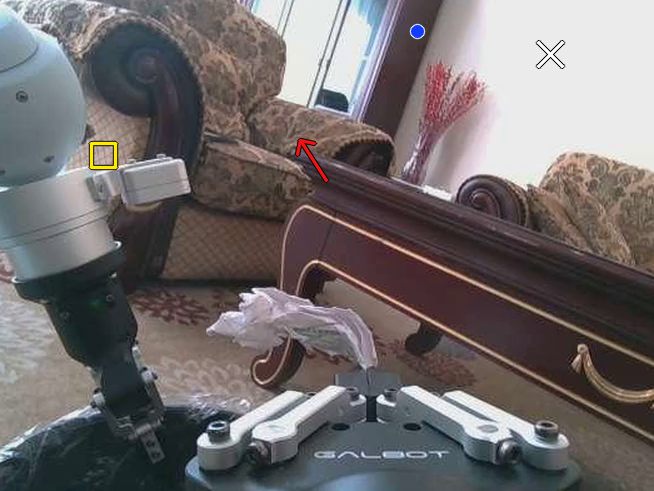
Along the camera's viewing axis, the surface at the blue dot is 3.1 m out.
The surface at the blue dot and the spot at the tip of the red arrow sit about 1.8 m from each other.
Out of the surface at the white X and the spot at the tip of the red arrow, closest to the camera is the spot at the tip of the red arrow.
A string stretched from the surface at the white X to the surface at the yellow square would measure 2.5 m.
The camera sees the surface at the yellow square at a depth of 1.2 m.
